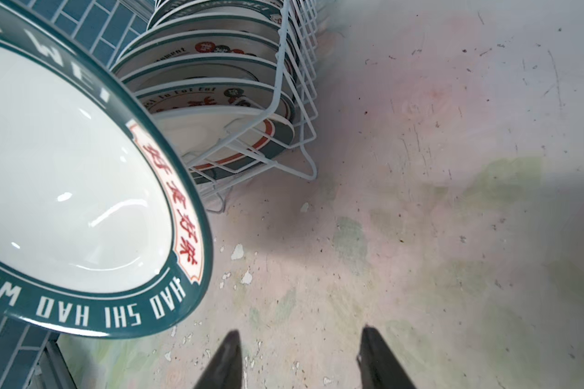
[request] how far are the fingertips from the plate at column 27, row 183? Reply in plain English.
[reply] Distance from the fingertips to the plate at column 27, row 183: 0.158 metres.
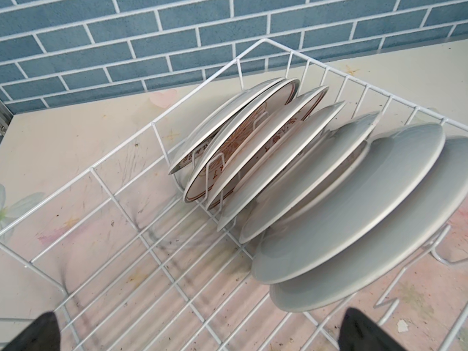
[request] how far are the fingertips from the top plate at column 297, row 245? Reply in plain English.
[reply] Distance from the fingertips to the top plate at column 297, row 245: 0.136 metres.
